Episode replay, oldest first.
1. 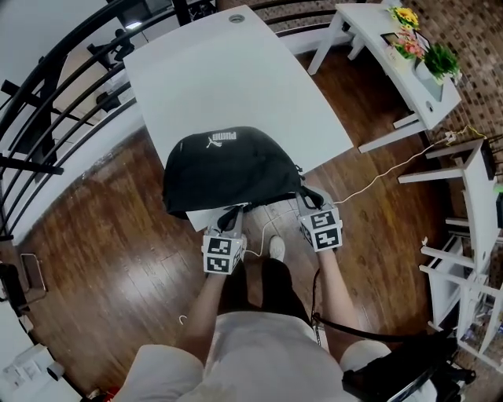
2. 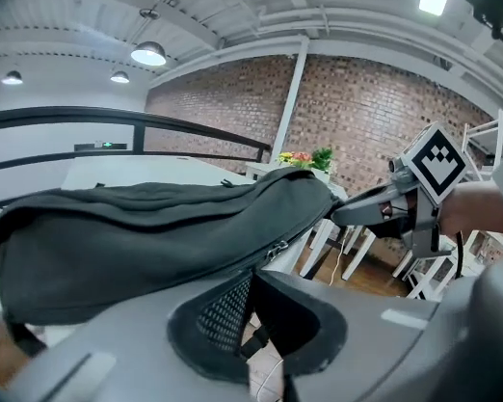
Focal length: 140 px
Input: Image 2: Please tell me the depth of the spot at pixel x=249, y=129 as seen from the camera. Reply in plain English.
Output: The depth of the spot at pixel x=249, y=129 is 2.10 m.
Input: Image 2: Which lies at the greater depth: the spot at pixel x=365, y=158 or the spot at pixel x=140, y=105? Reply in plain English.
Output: Of the spot at pixel x=365, y=158 and the spot at pixel x=140, y=105, the more distant from the viewpoint is the spot at pixel x=140, y=105.
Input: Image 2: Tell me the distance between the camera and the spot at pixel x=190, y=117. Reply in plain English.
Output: The estimated depth of the spot at pixel x=190, y=117 from the camera is 2.84 m.
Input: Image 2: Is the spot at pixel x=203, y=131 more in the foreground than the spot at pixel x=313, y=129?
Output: yes
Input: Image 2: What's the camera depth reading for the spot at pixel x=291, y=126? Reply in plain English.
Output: In camera coordinates, the spot at pixel x=291, y=126 has a depth of 1.74 m.
